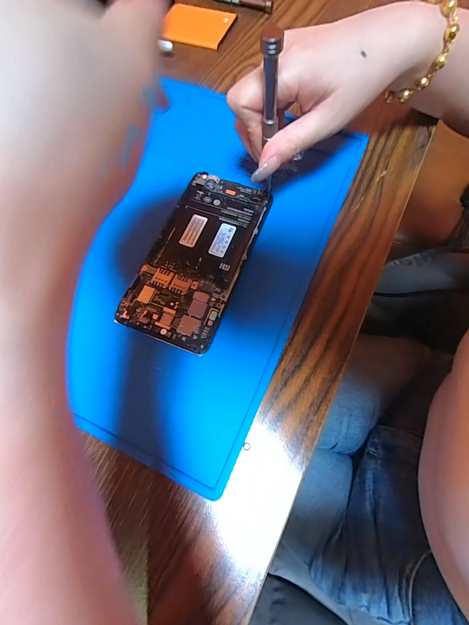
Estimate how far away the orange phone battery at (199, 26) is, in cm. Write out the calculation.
Edge pixels: (165, 18), (228, 31)
Real size parallel to the image plane ≈ 7.5 cm
Size in the image = sqrt((228 - 165)^2 + (31 - 18)^2) = 64 px
Focal length ≈ 280 px
Distance = focal length * real size / size in the image = 280 * 7.5 / 64 = 32.8 cm
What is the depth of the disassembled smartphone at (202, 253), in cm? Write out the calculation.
Edge pixels: (227, 181), (157, 339)
Real size parallel to the image plane ≈ 13.5 cm
Size in the image = sqrt((227 - 157)^2 + (339 - 181)^2) = 173 px
Distance = focal length * real size / size in the image = 280 * 13.5 / 173 = 21.8 cm
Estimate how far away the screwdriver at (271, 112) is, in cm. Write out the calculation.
Edge pixels: (275, 27), (266, 188)
Real size parallel to the image plane ≈ 10.7 cm
Size in the image = sqrt((275 - 266)^2 + (188 - 27)^2) = 161 px
Distance = focal length * real size / size in the image = 280 * 10.7 / 161 = 18.6 cm
